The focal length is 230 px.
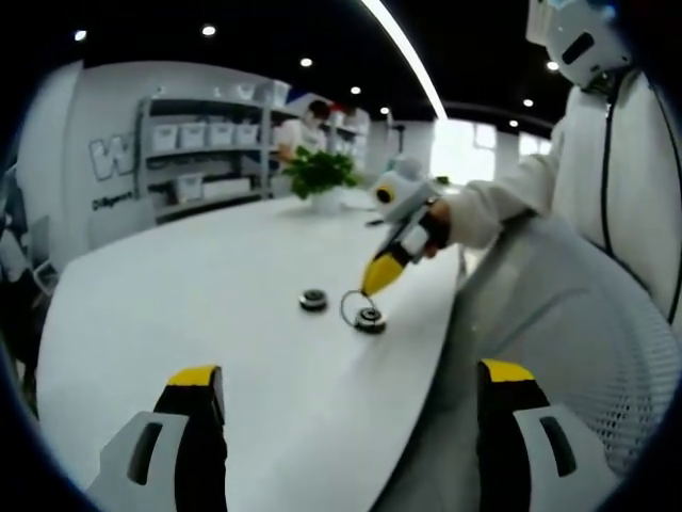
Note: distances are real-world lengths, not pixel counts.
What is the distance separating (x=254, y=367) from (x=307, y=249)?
382 millimetres

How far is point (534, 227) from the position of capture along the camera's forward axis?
251mm

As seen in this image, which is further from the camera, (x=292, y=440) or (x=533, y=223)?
(x=533, y=223)

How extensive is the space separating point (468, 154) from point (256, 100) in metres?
4.513

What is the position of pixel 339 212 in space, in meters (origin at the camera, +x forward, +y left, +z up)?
(1.041, 0.034, 0.227)

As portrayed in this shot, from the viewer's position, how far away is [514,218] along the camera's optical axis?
0.321m

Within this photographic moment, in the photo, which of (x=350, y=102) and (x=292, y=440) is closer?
(x=292, y=440)

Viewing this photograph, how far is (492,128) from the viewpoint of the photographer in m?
3.754

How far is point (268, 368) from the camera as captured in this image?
0.220 metres

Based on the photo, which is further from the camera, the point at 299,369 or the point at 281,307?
the point at 281,307

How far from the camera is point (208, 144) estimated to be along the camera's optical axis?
1.706 m

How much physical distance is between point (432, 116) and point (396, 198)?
5.720 metres

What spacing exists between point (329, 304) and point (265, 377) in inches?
6.35

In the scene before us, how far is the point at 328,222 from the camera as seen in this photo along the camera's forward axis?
84.6 cm

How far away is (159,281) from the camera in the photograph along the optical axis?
0.364m

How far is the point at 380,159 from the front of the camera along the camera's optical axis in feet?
16.459

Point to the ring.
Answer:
(350, 307)

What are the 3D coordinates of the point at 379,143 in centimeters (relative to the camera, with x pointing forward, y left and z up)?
(492.0, -80.2, 285.3)
